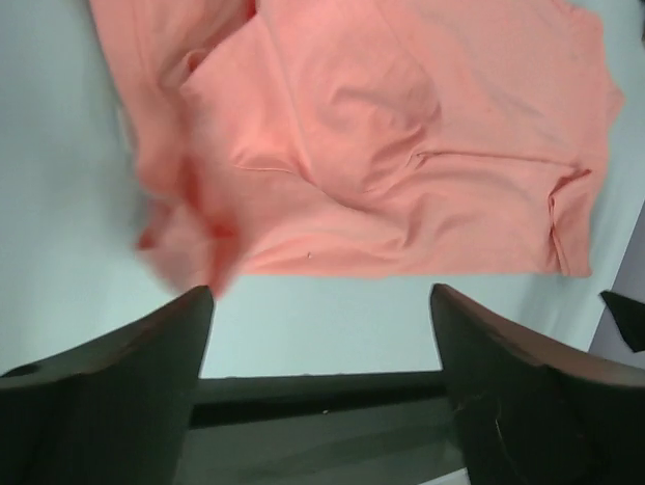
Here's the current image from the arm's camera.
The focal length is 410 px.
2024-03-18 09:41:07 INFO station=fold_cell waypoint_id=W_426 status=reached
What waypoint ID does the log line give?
The log line gives the waypoint ID as W_426.
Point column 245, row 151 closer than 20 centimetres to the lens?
No.
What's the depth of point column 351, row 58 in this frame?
That's 28.5 centimetres.
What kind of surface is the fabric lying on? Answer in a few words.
A flat, pale surface
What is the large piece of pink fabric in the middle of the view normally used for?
Wearing as clothing
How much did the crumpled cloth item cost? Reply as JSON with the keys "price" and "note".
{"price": null, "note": "The price can't be told from the photo."}
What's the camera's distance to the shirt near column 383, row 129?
Approximately 31.6 centimetres.
